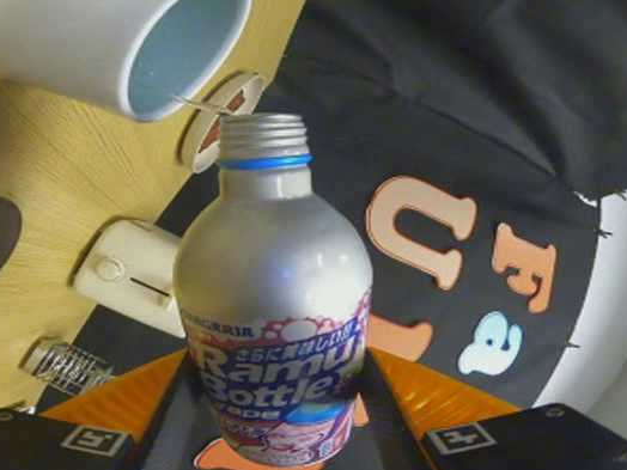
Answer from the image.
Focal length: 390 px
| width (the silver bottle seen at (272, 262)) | 59 mm. |
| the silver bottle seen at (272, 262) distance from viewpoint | 102 mm. |
